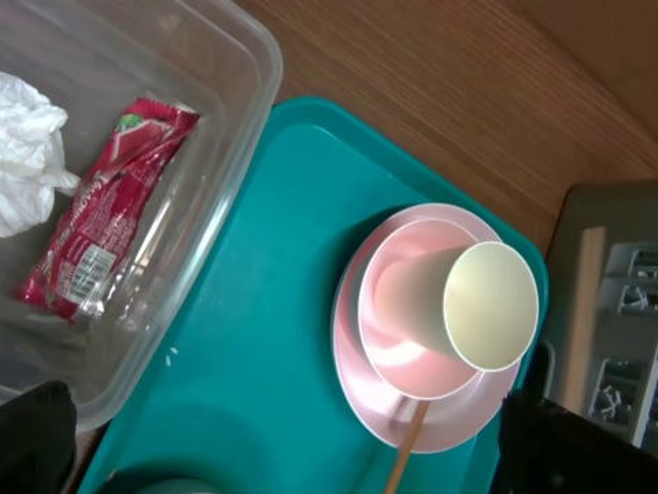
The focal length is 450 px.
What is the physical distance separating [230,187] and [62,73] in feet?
0.462

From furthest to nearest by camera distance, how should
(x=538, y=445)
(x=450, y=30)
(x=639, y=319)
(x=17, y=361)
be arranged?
(x=450, y=30) > (x=639, y=319) > (x=17, y=361) > (x=538, y=445)

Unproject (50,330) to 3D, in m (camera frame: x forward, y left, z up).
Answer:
(0.232, 0.154, -0.046)

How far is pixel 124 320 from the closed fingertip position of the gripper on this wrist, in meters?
0.190

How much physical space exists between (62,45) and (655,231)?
1.461 ft

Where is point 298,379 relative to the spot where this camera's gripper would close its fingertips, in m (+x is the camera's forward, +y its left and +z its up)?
(0.215, 0.013, -0.058)

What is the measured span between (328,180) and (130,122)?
13.9 centimetres

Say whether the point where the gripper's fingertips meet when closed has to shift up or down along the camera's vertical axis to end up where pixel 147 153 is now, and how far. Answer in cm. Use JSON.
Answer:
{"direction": "up", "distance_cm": 8.8}

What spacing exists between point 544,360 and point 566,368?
0.020 meters

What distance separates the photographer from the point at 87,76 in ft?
0.803

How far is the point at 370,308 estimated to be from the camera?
32.5cm

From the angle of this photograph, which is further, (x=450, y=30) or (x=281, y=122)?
(x=450, y=30)

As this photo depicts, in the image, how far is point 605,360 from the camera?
36.5cm

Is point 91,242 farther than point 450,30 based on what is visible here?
No

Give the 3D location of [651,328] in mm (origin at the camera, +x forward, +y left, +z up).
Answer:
(349, -238, -61)

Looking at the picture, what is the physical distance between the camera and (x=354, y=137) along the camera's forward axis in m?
0.328

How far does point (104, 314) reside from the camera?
242 millimetres

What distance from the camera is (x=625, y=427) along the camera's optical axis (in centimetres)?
33.3

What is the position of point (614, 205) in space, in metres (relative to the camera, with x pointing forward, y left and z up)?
(0.414, -0.251, 0.037)

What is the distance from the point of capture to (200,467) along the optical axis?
0.275 meters

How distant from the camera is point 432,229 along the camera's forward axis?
0.326 m

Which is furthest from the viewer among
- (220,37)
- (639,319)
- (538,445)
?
(639,319)

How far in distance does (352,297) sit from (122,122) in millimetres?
174

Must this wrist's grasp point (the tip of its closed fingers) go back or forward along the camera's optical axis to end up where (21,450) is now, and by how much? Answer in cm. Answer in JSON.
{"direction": "back", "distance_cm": 2.2}

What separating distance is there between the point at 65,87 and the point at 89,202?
0.072 metres

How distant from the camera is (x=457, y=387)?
30.8cm

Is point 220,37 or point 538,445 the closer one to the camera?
point 538,445
